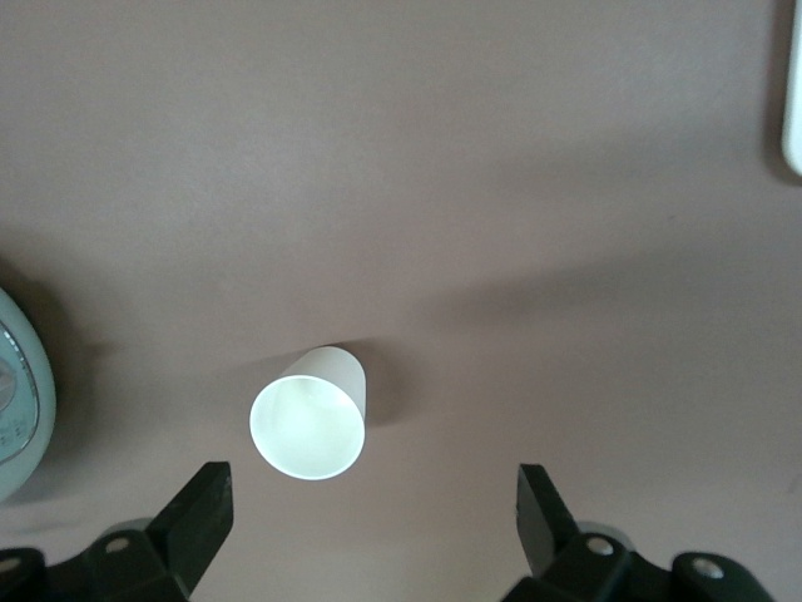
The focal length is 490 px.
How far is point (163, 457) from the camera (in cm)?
42.9
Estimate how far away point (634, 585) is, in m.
0.099
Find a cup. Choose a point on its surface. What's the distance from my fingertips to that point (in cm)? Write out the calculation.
Where the fingertips would meet: at (374, 490), depth ~ 16.4 cm
Cup: at (307, 414), depth ~ 38.8 cm
Ahead = object depth - fingertip depth = 38.8 - 16.4 = 22.4 cm
Right of the fingertips ~ -6.8 cm
Down from the fingertips ~ 2.4 cm
Straight-line distance = sqrt(ahead**2 + right**2 + down**2) = sqrt(22.4**2 + (-6.8)**2 + 2.4**2) = 23.5 cm
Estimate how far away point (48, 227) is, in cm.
37.6
